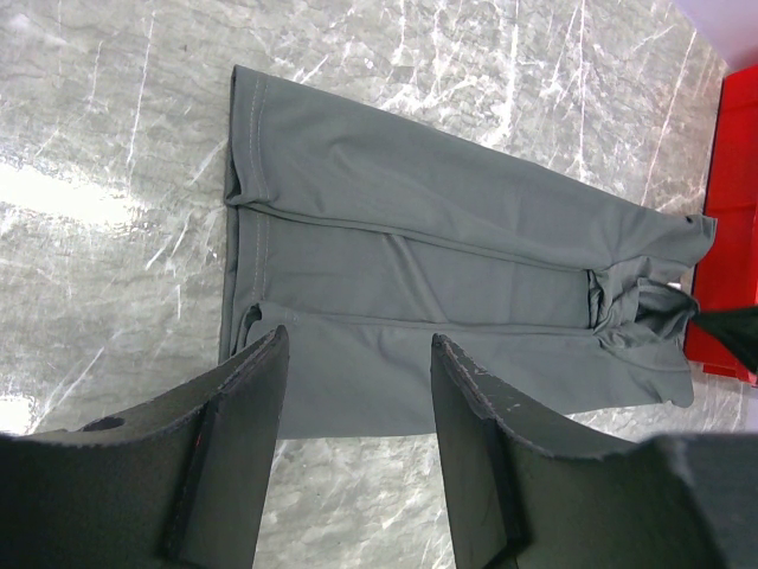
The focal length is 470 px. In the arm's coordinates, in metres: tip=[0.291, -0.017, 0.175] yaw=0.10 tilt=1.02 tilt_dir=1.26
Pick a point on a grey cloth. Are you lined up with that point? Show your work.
Grey cloth: pixel (383, 231)
Spot straight below the gripper: (225, 318)
Error right in the picture ≈ 0.111 m
Error up in the picture ≈ 0.062 m
Picture right, in the arm's axes = (cos(yaw), sin(yaw)) = (cos(0.10), sin(0.10)) = (0.995, 0.100)
Picture up, in the arm's axes = (-sin(yaw), cos(yaw)) = (-0.100, 0.995)
Move = error right · picture right + error up · picture up = 0.111 · (0.995, 0.100) + 0.062 · (-0.100, 0.995) = (0.104, 0.073) m
New position = tip + move = (0.291, -0.017) + (0.104, 0.073) = (0.395, 0.056) m
Length of the move = √(0.104² + 0.073²) = 0.127 m
Lined up (within 0.02 m)? 0.127 ≥ 0.02, so no
